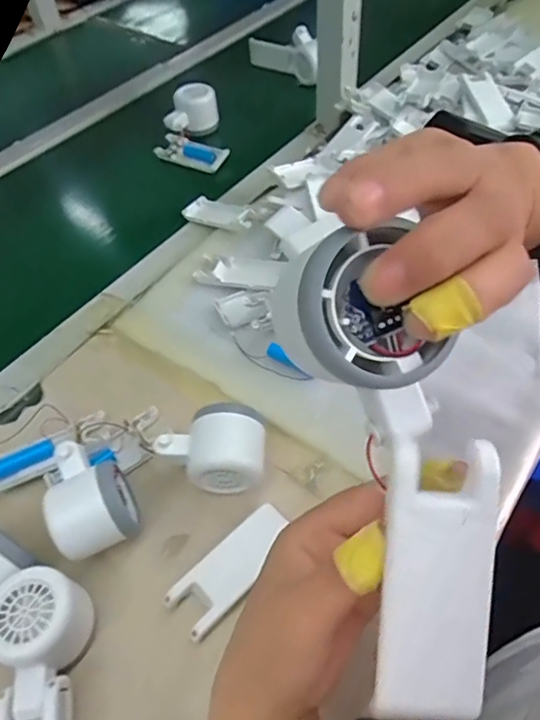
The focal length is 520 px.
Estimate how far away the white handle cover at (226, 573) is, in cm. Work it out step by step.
Endpoints: (273, 506), (171, 609)
Real size ≈ 10.6 cm
Size in pixels = sqrt((273 - 171)^2 + (609 - 506)^2) = 145 px
Depth = focal length * real size / size in pixels = 520 * 10.6 / 145 = 38.0 cm
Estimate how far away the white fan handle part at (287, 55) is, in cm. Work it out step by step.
Endpoints: (249, 55), (317, 55)
Real size ≈ 10.6 cm
Size in pixels = 317 - 249 = 68 px
Depth = focal length * real size / size in pixels = 520 * 10.6 / 68 = 81.1 cm
